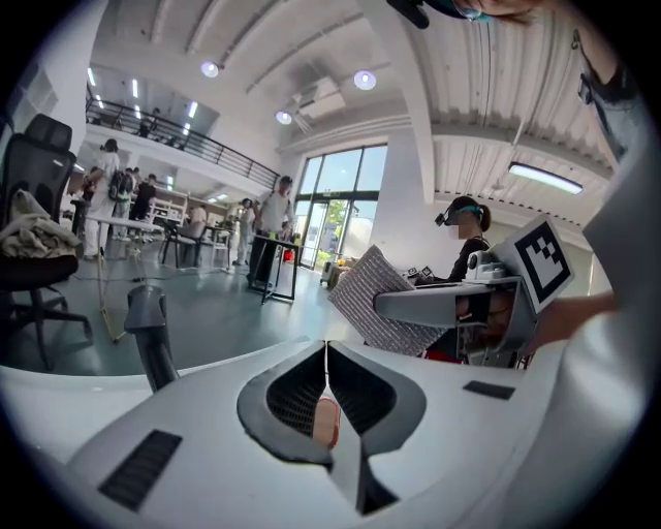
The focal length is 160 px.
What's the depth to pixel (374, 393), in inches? 2.5
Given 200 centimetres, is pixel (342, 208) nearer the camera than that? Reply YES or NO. NO
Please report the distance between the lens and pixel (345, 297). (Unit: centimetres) 17.4
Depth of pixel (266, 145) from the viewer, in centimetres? 519.3
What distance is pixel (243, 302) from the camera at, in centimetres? 156.0
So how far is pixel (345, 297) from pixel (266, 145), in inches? 283.9
